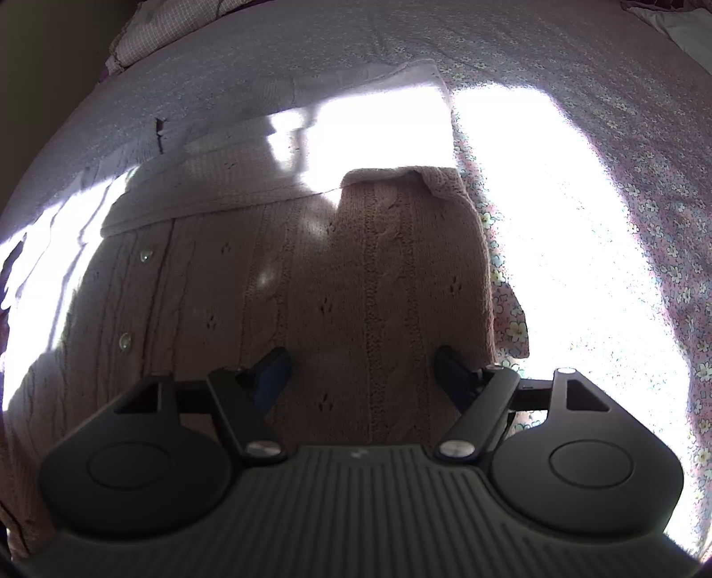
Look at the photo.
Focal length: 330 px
**Question:** Estimate the distance from the camera to pixel 325,503.
**Answer:** 44 mm

**Question:** Tell me the distance from the camera to pixel 103,129.
**Answer:** 389 mm

**Question:** I want to know how far pixel 192,319 is from the camera.
**Answer:** 174 mm

**Question:** How far does pixel 321,283 lie from the point of view of this shot?
**Answer:** 175 mm

**Question:** What is the depth value of pixel 301,156?
**Answer:** 211 mm

**Question:** So how far is pixel 567,270 from pixel 325,503?
**Answer:** 171 mm

**Question:** What distance separates pixel 567,270 from the camera?
**Answer:** 158 mm

